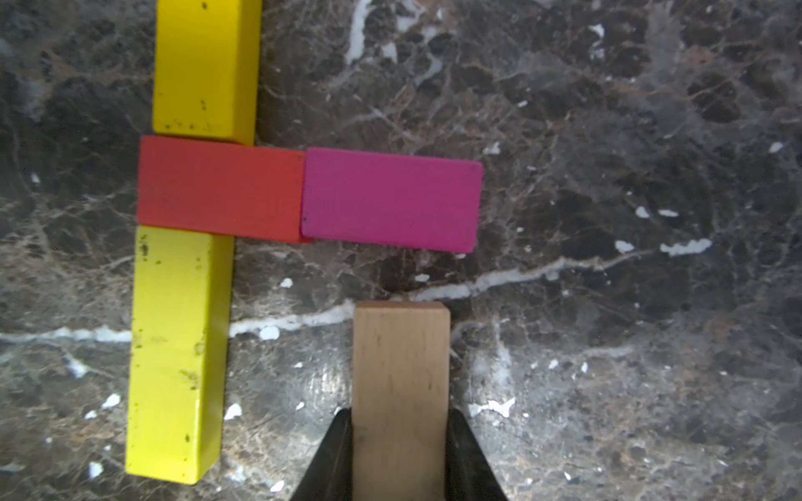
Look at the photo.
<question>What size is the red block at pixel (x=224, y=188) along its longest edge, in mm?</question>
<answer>59 mm</answer>
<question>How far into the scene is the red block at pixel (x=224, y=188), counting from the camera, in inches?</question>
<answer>3.9 in</answer>
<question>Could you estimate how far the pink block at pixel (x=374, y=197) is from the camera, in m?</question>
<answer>0.095 m</answer>
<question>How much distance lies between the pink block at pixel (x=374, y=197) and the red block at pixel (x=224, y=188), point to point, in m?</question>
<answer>0.053 m</answer>
